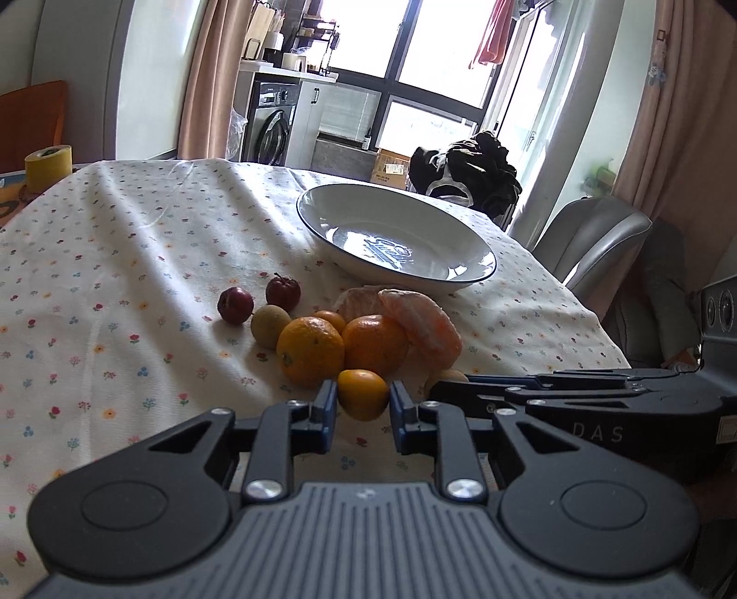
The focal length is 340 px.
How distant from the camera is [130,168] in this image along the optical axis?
1.294ft

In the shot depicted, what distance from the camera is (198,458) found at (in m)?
0.07

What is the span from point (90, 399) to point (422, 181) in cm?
127.4

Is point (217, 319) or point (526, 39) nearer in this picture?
point (217, 319)

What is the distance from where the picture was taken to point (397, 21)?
2027 mm

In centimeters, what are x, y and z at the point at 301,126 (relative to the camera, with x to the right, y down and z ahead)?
(-44.0, -126.3, 212.9)

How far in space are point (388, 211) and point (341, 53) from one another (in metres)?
2.73

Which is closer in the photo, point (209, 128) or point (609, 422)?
point (609, 422)

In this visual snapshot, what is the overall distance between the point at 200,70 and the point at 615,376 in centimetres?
131.6

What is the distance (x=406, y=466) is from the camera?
167 mm

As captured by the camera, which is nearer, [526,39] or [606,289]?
[606,289]

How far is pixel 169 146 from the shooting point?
940 millimetres

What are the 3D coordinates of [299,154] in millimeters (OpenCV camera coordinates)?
(-478, -1130, 2322)

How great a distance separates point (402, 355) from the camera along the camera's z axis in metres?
0.20

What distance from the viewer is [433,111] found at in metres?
2.43

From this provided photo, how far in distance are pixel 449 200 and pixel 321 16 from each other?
2.27 metres

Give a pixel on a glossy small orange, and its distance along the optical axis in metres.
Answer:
(362, 394), 0.136 metres

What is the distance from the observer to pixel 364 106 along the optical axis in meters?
2.51
